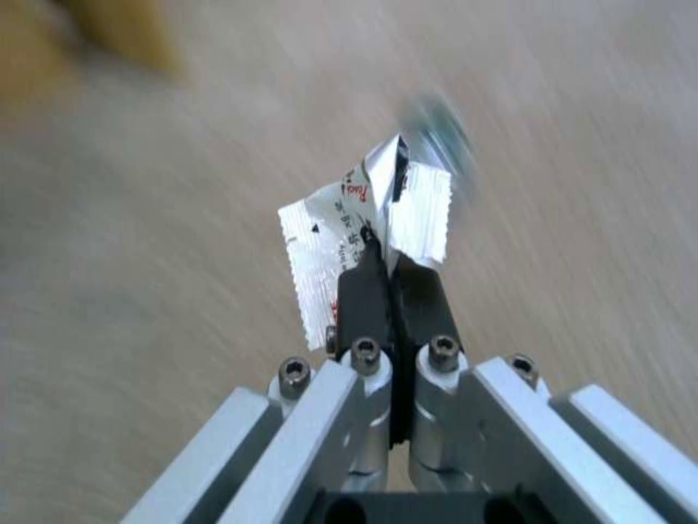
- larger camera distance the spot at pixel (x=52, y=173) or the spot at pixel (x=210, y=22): spot at pixel (x=210, y=22)
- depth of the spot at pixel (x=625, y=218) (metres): 0.314
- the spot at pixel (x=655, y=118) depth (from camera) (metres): 0.387
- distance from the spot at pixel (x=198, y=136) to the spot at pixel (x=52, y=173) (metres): 0.186
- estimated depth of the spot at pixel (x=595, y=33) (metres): 0.504
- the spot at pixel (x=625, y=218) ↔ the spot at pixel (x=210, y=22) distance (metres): 0.710
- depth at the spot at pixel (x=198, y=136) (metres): 0.468
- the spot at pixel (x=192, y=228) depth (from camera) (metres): 0.371
